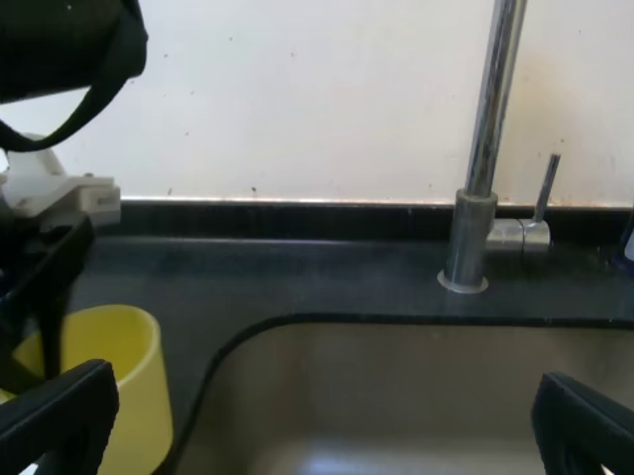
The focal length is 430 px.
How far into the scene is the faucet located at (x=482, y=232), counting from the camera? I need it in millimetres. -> 407 mm
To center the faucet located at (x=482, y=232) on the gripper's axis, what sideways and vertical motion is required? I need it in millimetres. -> 139 mm right / 112 mm down
